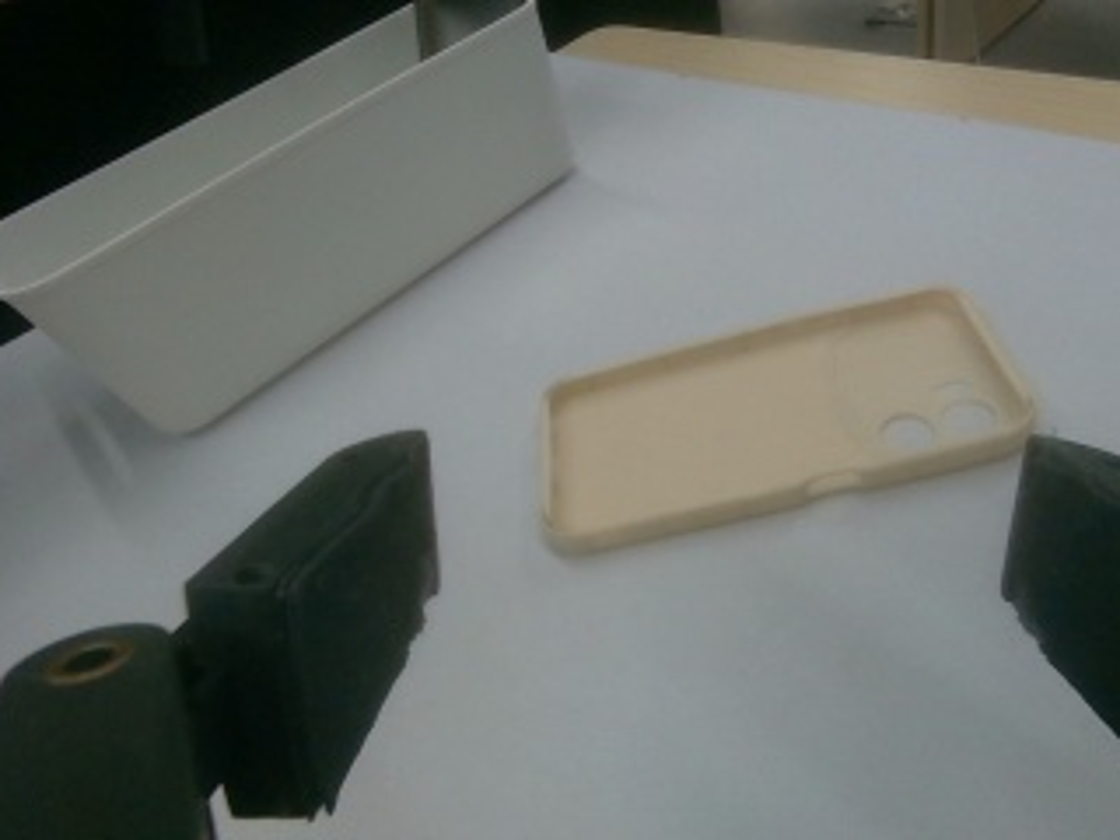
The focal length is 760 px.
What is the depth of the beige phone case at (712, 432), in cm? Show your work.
True size ≈ 17.0 cm
Edge pixels: (548, 471), (1011, 362)
Apparent size = √((1011 − 548)² + (471 − 362)²) = 476 px
Distance from the camera = focal length × true size / apparent size = 760 × 17.0 / 476 = 27.1 cm
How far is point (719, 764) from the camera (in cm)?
20.3
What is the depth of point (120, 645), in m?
0.062
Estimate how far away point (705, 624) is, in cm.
23.2
